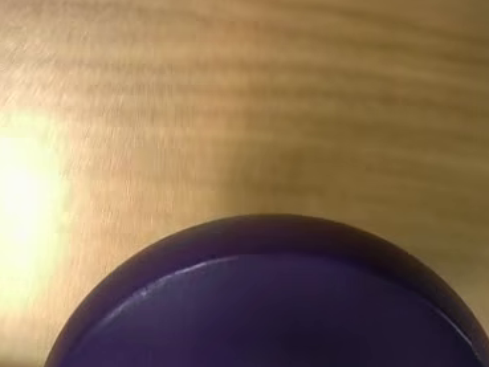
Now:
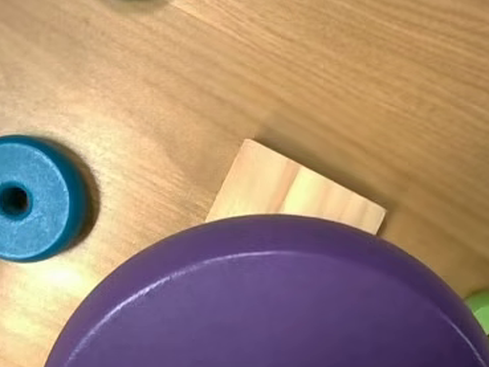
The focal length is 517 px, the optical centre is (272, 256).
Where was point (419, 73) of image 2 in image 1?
[175, 203]
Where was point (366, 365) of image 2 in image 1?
moved
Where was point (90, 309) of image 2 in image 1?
on the gripper
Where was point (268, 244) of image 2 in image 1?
moved
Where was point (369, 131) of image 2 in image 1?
hidden
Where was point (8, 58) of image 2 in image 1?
out of view
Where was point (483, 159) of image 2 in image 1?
hidden
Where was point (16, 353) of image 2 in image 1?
out of view
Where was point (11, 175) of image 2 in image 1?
out of view
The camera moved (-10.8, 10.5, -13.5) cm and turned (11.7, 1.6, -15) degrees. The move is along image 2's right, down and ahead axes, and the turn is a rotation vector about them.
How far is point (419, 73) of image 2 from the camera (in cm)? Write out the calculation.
Same point in image 1: (175, 203)
Lens distortion: small
Without the rotation = (175, 203) rotated by (-11.7, -1.6, 15) degrees = (164, 282)
Shift in x = 164 - 419 = -255 px
Pixels from centre = 164 - 272 = -108 px
Depth = (focal length × move right - pixels from centre × move ahead) / shift = (517 × (-10.8) - (-108) × (-13.5)) / (-255) = (-5583.6 - 1458) / (-255) = -7041.6 / (-255) = 27.6 cm
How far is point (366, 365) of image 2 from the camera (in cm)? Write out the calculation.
Same point in image 1: it moved, so can't triangulate
Depth ≈ 7.0 cm
